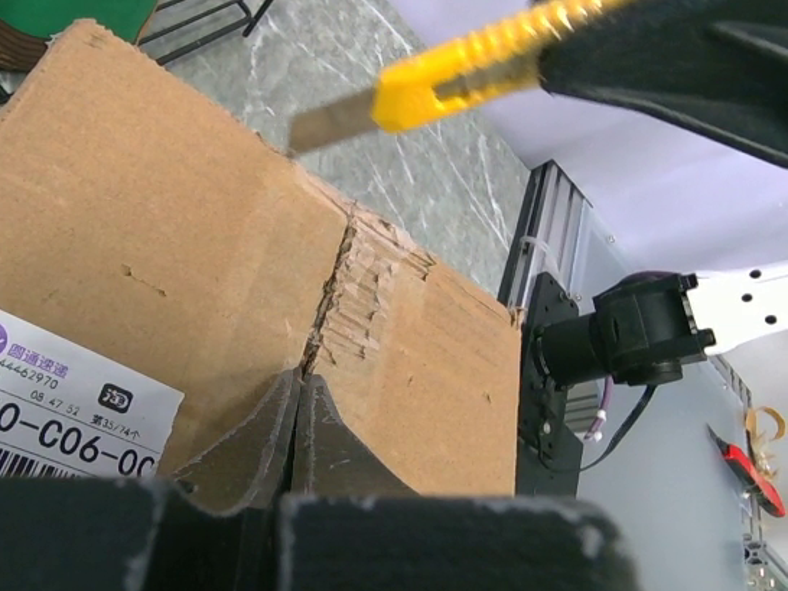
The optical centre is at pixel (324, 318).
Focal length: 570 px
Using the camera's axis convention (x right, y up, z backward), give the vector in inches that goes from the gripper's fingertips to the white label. -2.2, 0.1, 1.7
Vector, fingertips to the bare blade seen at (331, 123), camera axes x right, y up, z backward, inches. 0.3, 2.9, -0.5
